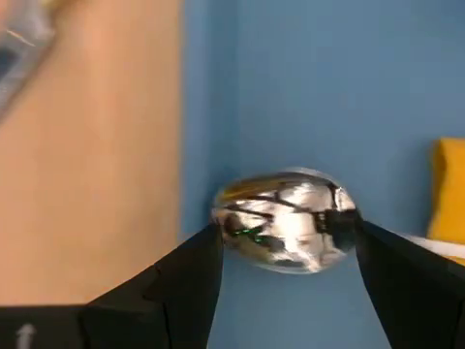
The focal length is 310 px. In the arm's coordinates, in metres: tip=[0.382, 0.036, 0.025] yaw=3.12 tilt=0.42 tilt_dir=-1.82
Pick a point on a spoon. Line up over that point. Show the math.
Spoon: pixel (284, 220)
Spot straight below the gripper: (284, 231)
Error right in the picture ≈ 0.000 m
Error up in the picture ≈ 0.004 m
Picture right, in the arm's axes = (cos(yaw), sin(yaw)) = (cos(3.12), sin(3.12)) = (-1.000, 0.022)
Picture up, in the arm's axes = (-sin(yaw), cos(yaw)) = (-0.022, -1.000)
Move = error right × picture right + error up × picture up = 0.000 × (-1.000, 0.022) + 0.004 × (-0.022, -1.000) = (0.000, -0.004) m
New position = tip + move = (0.382, 0.036) + (0.000, -0.004) = (0.382, 0.032) m
Length of the move = √(0.000² + (-0.004)²) = 0.004 m
Lined up before moving (within 0.02 m)? 0.004 < 0.02, so yes
